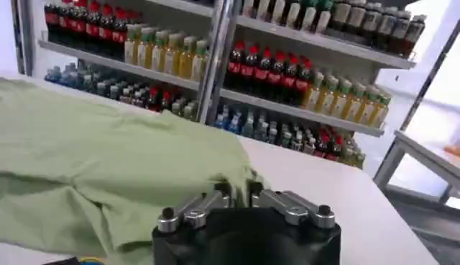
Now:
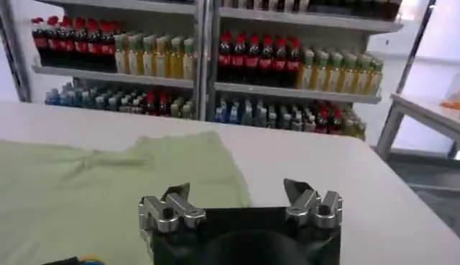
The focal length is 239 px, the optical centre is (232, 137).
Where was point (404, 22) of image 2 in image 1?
[416, 62]
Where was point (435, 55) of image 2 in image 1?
[443, 100]
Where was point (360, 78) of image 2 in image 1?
[366, 109]
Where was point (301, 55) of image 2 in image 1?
[311, 76]
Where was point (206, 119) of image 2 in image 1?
[206, 123]
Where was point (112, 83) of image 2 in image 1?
[117, 72]
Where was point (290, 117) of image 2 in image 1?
[290, 135]
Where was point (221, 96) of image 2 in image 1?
[224, 103]
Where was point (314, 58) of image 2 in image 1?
[323, 81]
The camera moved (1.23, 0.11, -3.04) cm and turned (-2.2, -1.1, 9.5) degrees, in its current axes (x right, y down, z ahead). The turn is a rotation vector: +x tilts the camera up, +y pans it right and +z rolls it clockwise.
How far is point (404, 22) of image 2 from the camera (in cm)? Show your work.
In image 1: (416, 62)
Lens distortion: small
Without the rotation = (416, 62) rotated by (2.2, 1.1, -9.5) degrees = (410, 20)
Parallax in x = 410 − 404 = 6 px, too small to triangulate
Depth by eye ≈ 152.9 cm
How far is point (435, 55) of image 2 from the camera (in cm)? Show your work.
In image 1: (443, 100)
Lens distortion: small
Without the rotation = (443, 100) rotated by (2.2, 1.1, -9.5) degrees = (443, 54)
Parallax in x = 443 − 435 = 8 px, too small to triangulate
Depth by eye ≈ 172.8 cm
